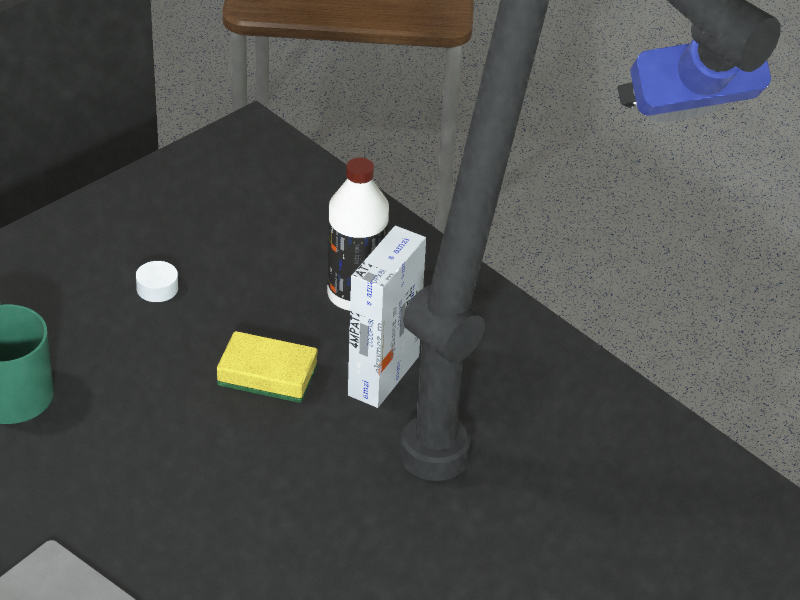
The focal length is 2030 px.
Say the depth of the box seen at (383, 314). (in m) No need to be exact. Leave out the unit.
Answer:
2.1
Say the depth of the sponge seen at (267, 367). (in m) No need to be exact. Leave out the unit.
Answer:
2.2
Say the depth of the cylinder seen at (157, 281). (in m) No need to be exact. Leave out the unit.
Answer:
2.3
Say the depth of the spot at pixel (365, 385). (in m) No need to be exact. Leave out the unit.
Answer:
2.2
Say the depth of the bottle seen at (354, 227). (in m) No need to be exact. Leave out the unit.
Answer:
2.2
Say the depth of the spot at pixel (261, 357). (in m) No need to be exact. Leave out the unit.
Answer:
2.2
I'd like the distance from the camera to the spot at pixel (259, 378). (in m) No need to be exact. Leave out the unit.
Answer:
2.2
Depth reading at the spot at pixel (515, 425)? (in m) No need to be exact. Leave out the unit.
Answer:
2.2
